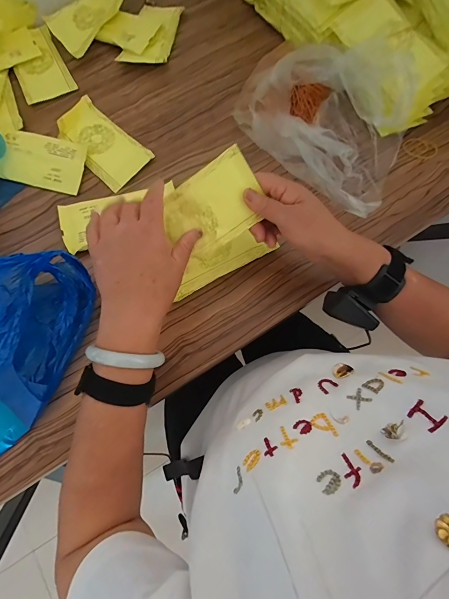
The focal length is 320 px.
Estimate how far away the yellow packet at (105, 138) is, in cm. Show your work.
Opposite edges: (69, 110), (135, 175)
Real size ≈ 14.6 cm
Size in pixels = √((135 - 69)² + (175 - 110)²) = 93 px
Distance = focal length × real size / size in pixels = 320 × 14.6 / 93 = 50.2 cm
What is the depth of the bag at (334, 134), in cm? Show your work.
Opposite edges: (233, 114), (409, 114)
Real size ≈ 24.5 cm
Size in pixels = 409 - 233 = 176 px
Distance = focal length × real size / size in pixels = 320 × 24.5 / 176 = 44.5 cm
